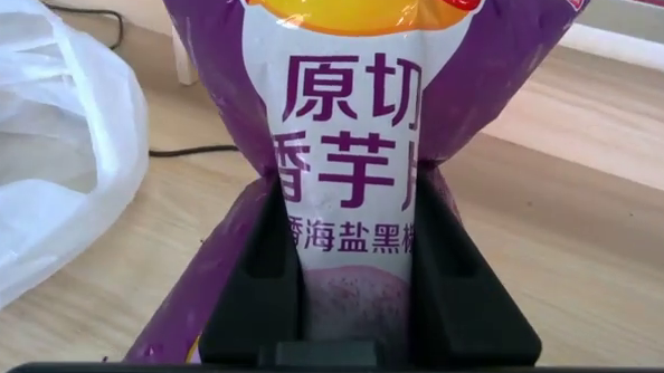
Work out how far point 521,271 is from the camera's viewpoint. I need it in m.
Estimated at 0.35 m.

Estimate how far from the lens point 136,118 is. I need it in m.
The depth is 0.29 m.

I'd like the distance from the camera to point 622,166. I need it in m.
Estimated at 0.46 m.

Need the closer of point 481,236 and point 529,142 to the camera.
point 481,236

